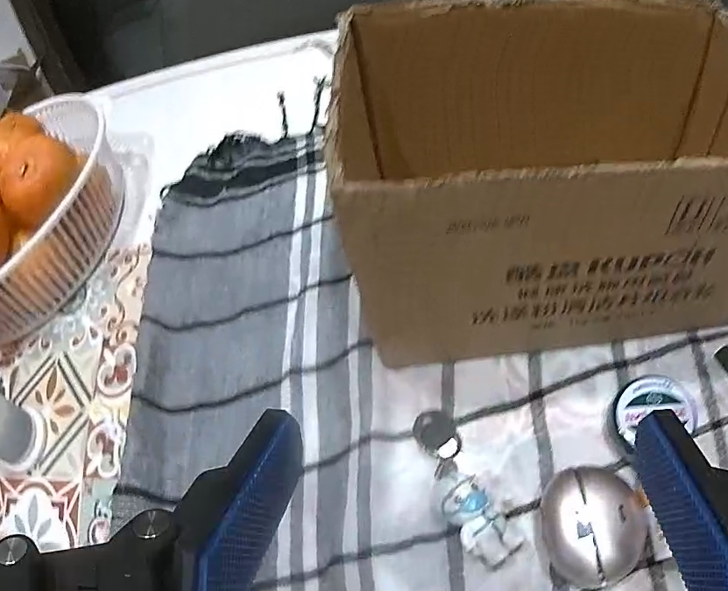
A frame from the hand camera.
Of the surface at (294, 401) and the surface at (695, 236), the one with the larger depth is the surface at (294, 401).
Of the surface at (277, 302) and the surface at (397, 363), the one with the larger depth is the surface at (277, 302).
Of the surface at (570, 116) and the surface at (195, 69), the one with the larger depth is the surface at (195, 69).
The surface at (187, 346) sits 34.7 cm from the camera.
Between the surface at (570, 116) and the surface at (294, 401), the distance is 25.0 cm.
